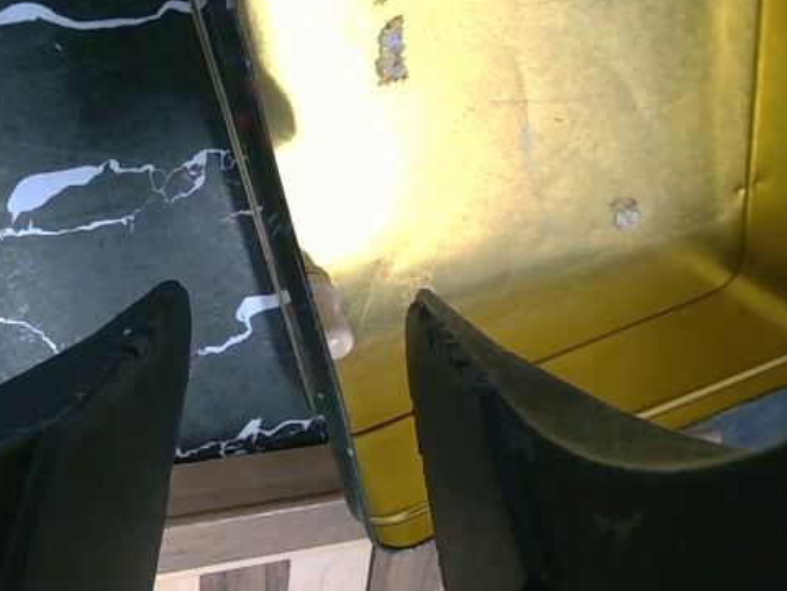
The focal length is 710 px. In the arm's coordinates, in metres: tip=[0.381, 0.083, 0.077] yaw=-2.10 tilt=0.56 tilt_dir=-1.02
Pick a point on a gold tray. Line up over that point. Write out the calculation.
Gold tray: pixel (581, 56)
Going straight down, the gripper lands at: (237, 203)
Offset right in the picture ≈ 0.104 m
Offset up in the picture ≈ 0.039 m
Picture right, in the arm's axes = (cos(yaw), sin(yaw)) = (cos(-2.10), sin(-2.10)) = (-0.505, -0.863)
Picture up, in the arm's axes = (-sin(yaw), cos(yaw)) = (0.863, -0.505)
Move = offset right * picture right + offset up * picture up = 0.104 * (-0.505, -0.863) + 0.039 * (0.863, -0.505) = (-0.019, -0.109) m
Target = tip + move = (0.381, 0.083) + (-0.019, -0.109) = (0.362, -0.026) m
Length of the move = sqrt((-0.019)^2 + (-0.109)^2) = 0.111 m
Lined up already (within 0.02 m)? 0.111 >= 0.02, so no
